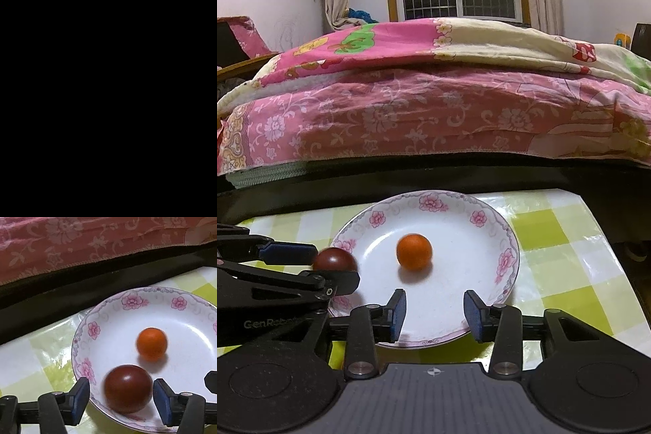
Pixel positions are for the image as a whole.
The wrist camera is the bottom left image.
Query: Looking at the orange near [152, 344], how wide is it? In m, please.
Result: 0.033 meters
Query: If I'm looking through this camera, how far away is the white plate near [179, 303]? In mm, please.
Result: 272 millimeters
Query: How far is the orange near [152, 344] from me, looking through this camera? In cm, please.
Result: 21.7 centimeters
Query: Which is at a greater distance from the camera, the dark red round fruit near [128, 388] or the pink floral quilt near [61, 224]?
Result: the pink floral quilt
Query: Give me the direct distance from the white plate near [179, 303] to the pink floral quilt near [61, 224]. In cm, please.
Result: 17.3 centimeters
